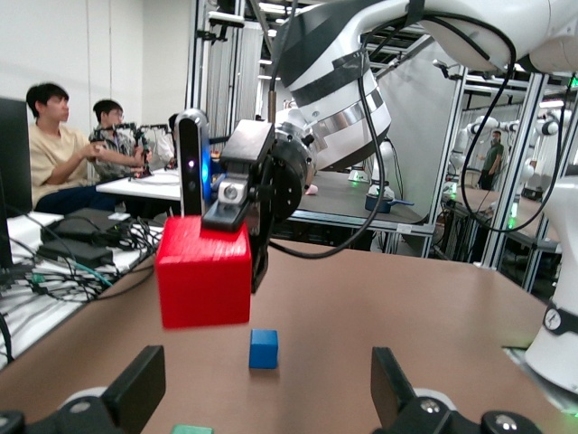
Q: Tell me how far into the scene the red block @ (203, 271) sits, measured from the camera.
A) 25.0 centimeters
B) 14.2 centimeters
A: A
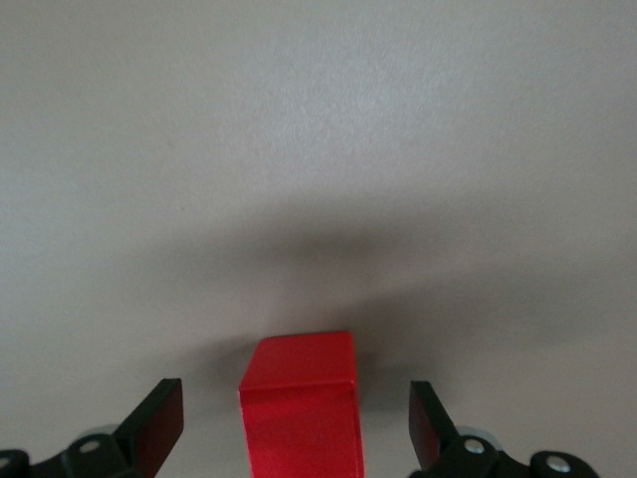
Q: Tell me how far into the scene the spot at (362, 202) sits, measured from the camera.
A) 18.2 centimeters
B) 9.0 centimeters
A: A
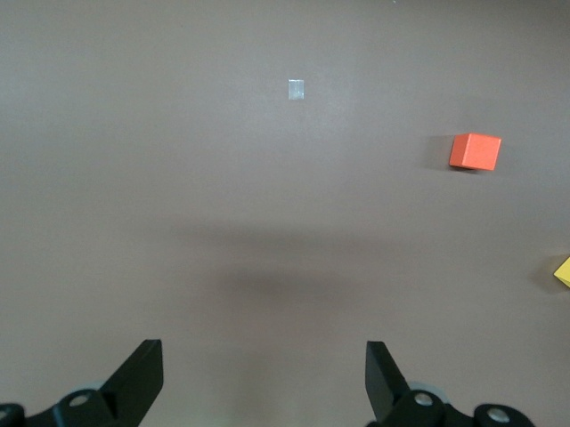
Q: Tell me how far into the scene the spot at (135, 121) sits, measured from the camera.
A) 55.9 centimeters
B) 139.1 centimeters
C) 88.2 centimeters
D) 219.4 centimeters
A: A
